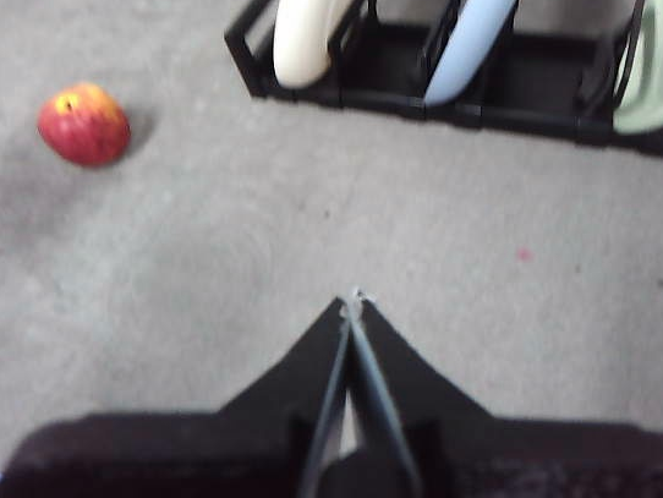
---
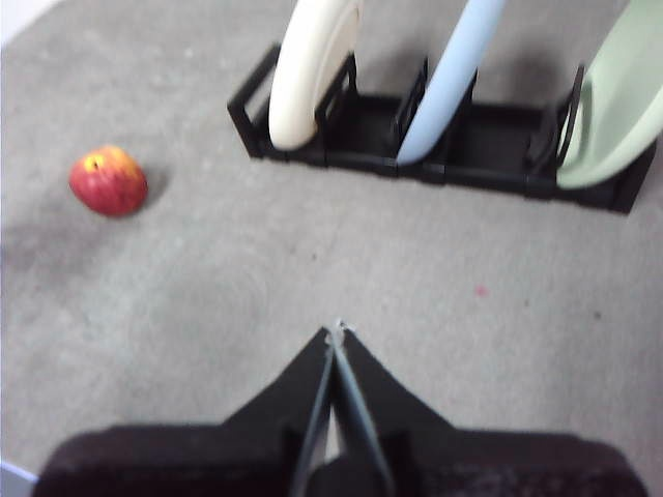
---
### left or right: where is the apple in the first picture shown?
left

